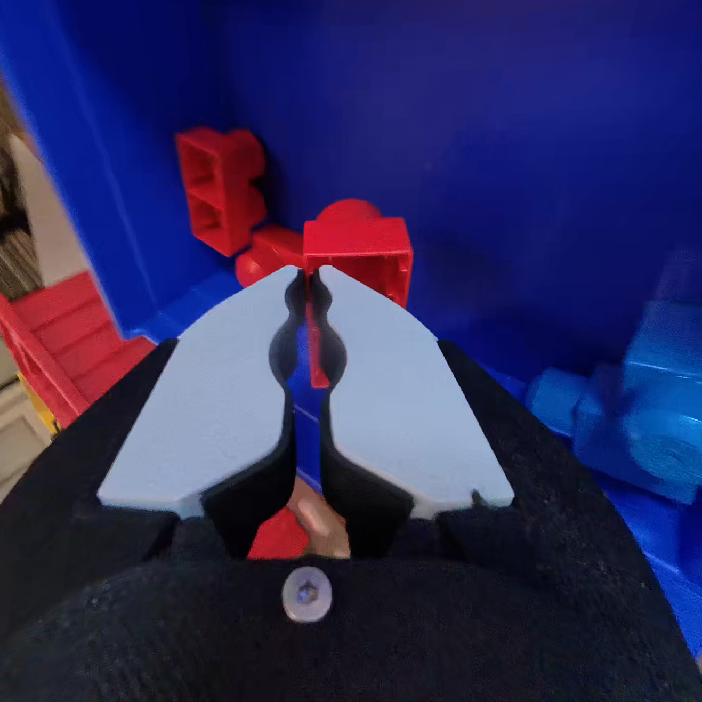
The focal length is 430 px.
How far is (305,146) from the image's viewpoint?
0.210 metres

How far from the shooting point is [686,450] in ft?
0.425

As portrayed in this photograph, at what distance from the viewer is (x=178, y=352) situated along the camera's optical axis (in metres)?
0.089

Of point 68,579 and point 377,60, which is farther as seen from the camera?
point 377,60

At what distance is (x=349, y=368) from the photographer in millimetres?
89

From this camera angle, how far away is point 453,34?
0.143 metres

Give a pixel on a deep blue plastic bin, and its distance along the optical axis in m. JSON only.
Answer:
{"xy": [518, 66], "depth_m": 0.139}

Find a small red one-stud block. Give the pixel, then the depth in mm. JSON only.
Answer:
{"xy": [357, 249], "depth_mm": 126}

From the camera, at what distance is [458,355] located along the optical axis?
0.313ft

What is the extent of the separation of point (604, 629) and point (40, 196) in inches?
21.89

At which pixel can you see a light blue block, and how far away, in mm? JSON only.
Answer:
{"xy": [662, 398], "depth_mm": 135}

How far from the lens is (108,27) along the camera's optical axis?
0.161 meters

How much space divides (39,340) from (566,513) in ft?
1.549

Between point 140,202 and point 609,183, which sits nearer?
point 609,183

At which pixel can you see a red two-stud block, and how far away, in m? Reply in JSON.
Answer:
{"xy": [219, 191], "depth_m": 0.210}

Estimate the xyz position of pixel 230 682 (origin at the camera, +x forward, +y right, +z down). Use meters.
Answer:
(0.047, -0.013, 0.033)

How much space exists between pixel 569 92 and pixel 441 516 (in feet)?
0.461

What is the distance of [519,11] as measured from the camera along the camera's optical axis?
0.130 metres

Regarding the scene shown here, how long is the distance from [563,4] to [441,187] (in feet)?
0.237

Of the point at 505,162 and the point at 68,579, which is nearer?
the point at 68,579

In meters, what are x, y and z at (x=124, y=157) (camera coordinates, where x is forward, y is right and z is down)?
(0.196, -0.116, -0.099)
